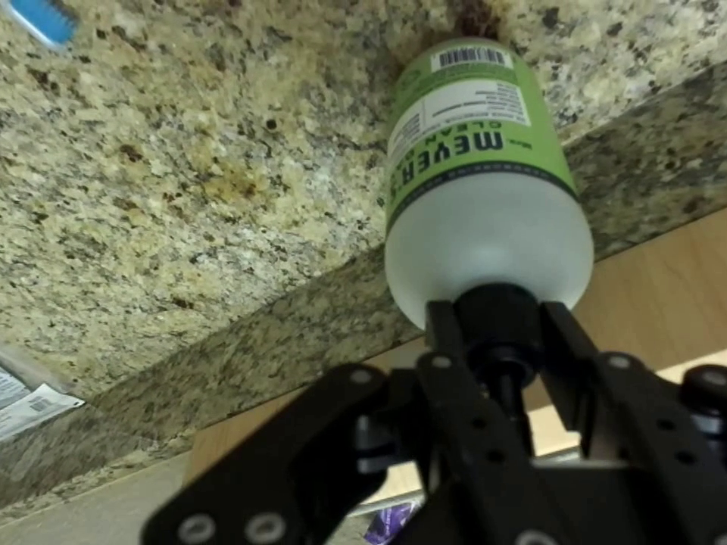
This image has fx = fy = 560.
* **camera range to the soap bottle at column 484, row 186:** 6.3 inches.
* **camera range to the surface at column 705, row 359:** 6.5 inches.
* **camera range to the surface at column 68, row 486:** 16.0 inches.
* **camera range to the surface at column 549, row 49:** 9.3 inches.
